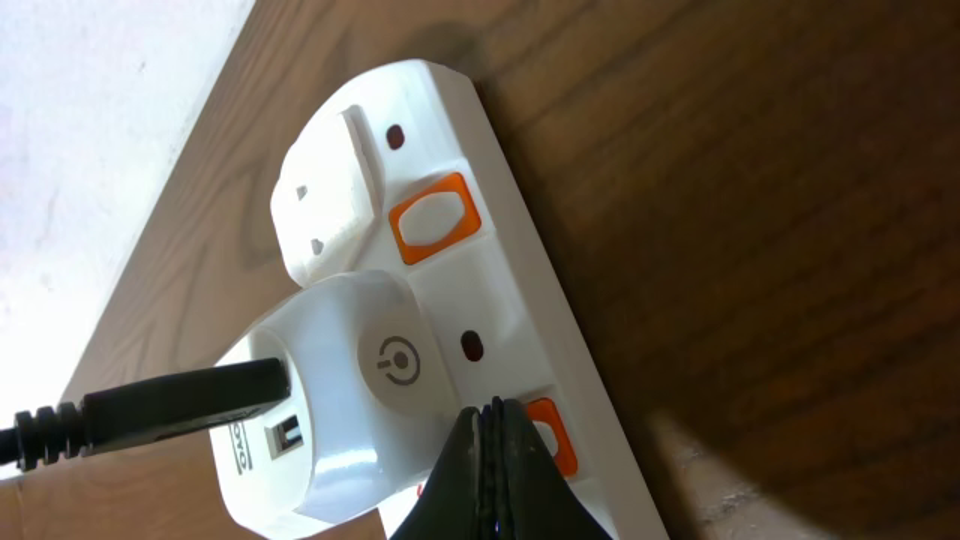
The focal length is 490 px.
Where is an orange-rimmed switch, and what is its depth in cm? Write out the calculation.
Position in the image: (435, 218)
Edge pixels: (395, 237), (472, 199)
Span in the image = sqrt((472 - 395)**2 + (237 - 199)**2) = 86 px
Physical span ~ 2.1 cm
Distance = focal length * physical span / span in the image = 490 * 2.1 / 86 = 12.0 cm
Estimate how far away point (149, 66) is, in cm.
23.7
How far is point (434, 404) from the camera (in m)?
0.094
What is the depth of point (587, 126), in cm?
11.3
